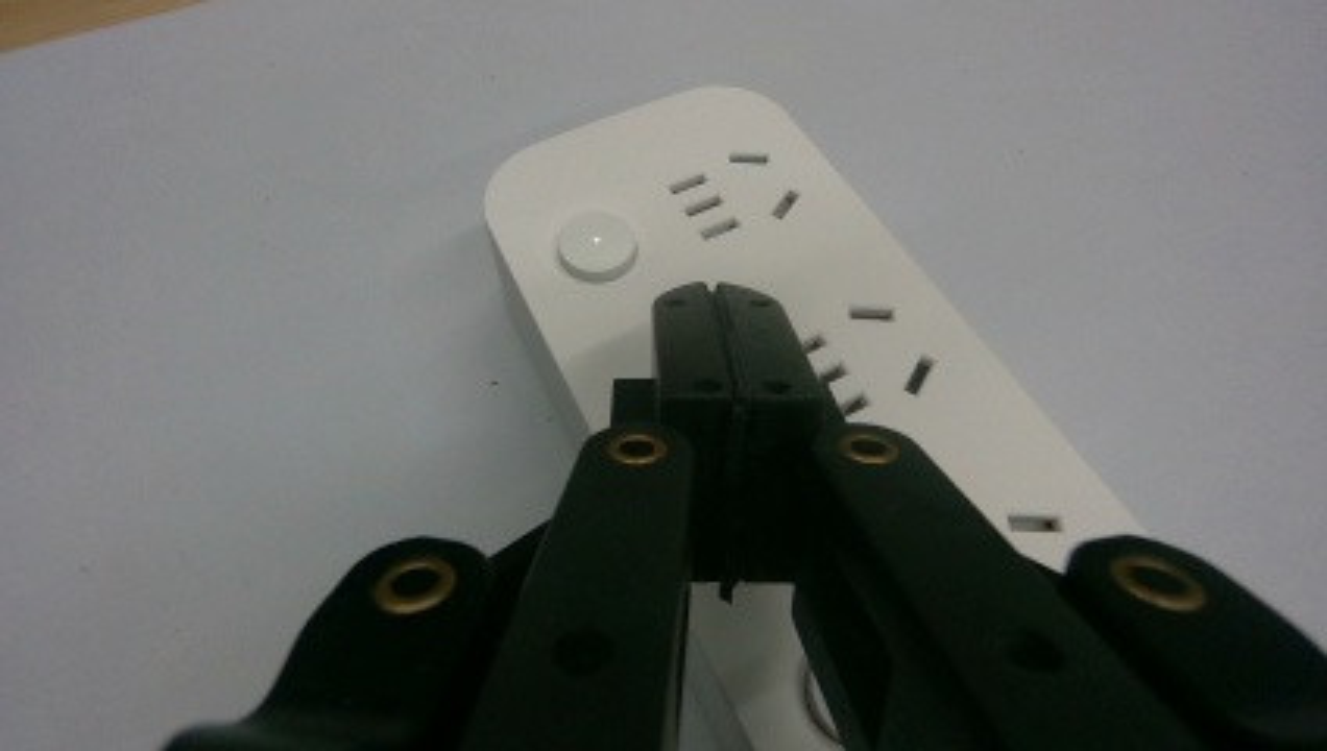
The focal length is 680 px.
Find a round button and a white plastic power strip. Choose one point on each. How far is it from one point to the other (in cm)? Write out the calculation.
Round button: pixel (596, 239), depth: about 12.8 cm
White plastic power strip: pixel (690, 192), depth: about 13.5 cm
Difference in the image plane: about 2.1 cm
Depth difference = 13.5 - 12.8 = 0.7 cm
Distance = sqrt(difference in the image plane^2 + depth difference^2) = sqrt(2.1^2 + 0.7^2) = 2.2 cm
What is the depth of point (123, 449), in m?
0.144
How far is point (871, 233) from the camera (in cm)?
12.9
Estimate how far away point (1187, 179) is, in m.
0.178
